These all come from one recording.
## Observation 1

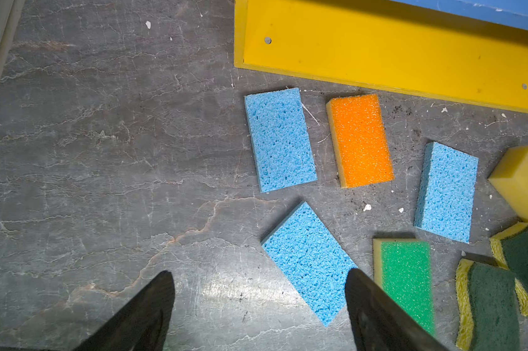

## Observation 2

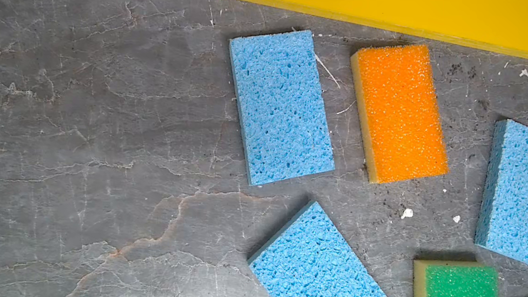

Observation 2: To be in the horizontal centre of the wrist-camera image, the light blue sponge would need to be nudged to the left.
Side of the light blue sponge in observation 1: right.
